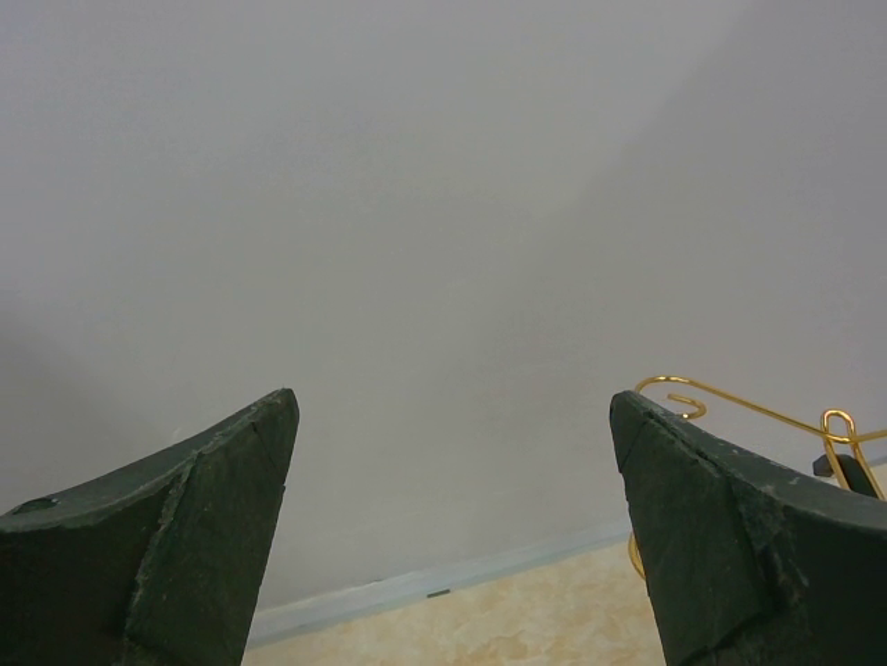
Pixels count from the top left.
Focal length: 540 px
How much does the wrist need to advance for the fingertips to be even with the gold rack at column 823, row 430? Give it in mm. A rough figure will do. Spell it out. Answer: ninety-eight millimetres
From the wrist camera view, is the gold rack at column 823, row 430 on the gripper's left side? Answer: nope
